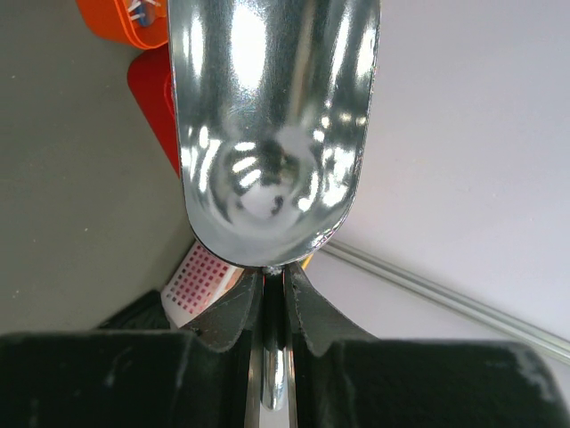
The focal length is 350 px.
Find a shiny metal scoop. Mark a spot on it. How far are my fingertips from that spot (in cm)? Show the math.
Where the fingertips would meet: pixel (276, 264), depth ≈ 14.9 cm
Shiny metal scoop: pixel (273, 75), depth ≈ 10.6 cm
Ahead = object depth - fingertip depth = 10.6 - 14.9 = -4.3 cm
Right of the fingertips ≈ 0.0 cm
Down from the fingertips ≈ -6.3 cm
Straight-line distance = √(ahead² + right² + down²) = √((-4.3)² + 0.0² + (-6.3)²) = 7.6 cm
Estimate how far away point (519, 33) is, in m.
0.37
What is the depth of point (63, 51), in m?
0.29
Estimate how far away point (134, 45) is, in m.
0.29
